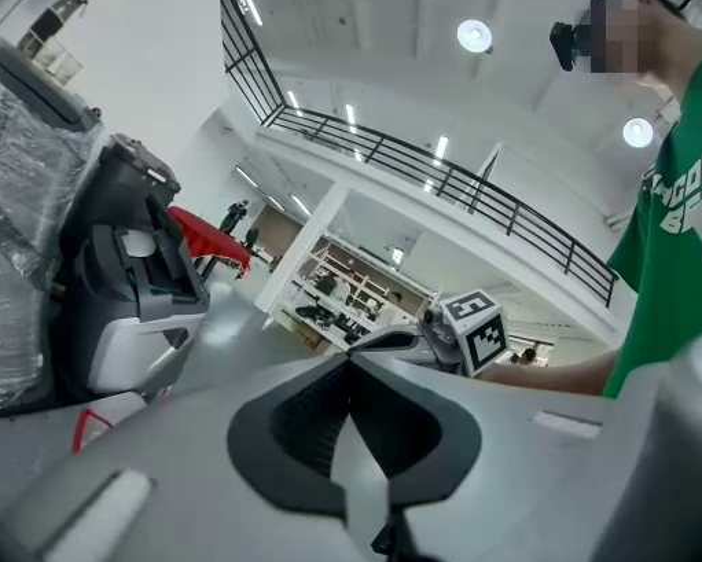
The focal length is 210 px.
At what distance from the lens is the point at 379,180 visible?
2843mm

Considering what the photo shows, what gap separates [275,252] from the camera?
21.063ft

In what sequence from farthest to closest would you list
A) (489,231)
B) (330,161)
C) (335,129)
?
(335,129)
(330,161)
(489,231)

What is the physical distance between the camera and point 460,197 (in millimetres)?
3146

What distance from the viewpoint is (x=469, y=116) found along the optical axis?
3196mm

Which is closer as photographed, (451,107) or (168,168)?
(168,168)

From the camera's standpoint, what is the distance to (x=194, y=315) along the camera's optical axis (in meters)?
0.776

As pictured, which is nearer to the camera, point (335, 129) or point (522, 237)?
point (522, 237)

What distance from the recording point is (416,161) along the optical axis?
341.0cm

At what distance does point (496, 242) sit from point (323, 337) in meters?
2.846

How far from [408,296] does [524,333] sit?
11.385ft

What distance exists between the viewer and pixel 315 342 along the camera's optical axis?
9.953 ft

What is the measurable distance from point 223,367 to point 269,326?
1.383 metres

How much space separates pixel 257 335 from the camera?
2316 millimetres

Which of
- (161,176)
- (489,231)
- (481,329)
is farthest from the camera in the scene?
(489,231)

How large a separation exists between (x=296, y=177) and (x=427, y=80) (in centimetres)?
391.9

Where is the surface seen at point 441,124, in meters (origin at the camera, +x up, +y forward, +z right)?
(3.802, 4.032, 2.270)

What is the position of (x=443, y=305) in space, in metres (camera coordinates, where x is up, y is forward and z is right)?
(-0.036, 0.277, 0.128)

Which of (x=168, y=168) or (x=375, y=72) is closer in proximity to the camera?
(x=168, y=168)

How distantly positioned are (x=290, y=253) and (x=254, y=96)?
3293 millimetres

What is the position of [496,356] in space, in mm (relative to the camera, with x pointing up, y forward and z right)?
(-96, 222, 177)

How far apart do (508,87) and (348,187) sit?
4.062 m

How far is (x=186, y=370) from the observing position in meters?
1.137
